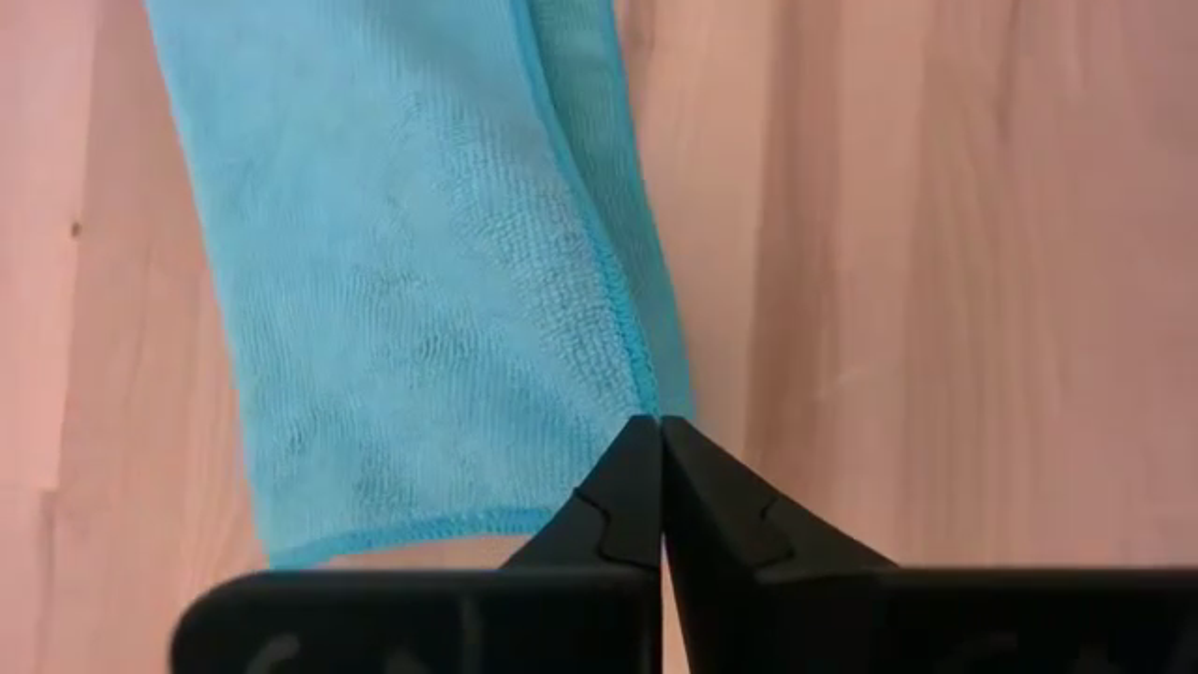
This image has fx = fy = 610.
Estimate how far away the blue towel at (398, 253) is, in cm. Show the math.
Actual size ≈ 14.7 cm
Endpoints: (217, 292), (646, 202)
Apparent size = √((646 - 217)² + (292 - 202)²) = 438 px
Distance from the camera = focal length · actual size / apparent size = 610 · 14.7 / 438 = 20.5 cm
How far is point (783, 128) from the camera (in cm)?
18.8
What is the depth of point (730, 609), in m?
0.065
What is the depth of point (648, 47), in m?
0.193
